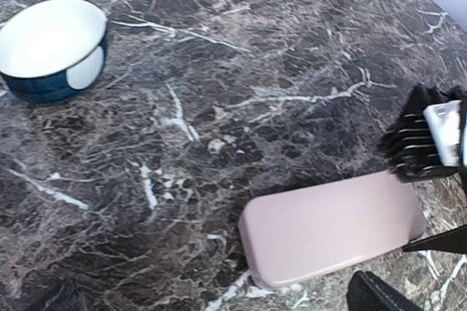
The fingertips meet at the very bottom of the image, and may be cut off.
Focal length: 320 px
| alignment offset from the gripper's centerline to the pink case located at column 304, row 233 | right 0.065 metres; down 0.075 metres |
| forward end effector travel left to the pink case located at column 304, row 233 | 0.108 metres |
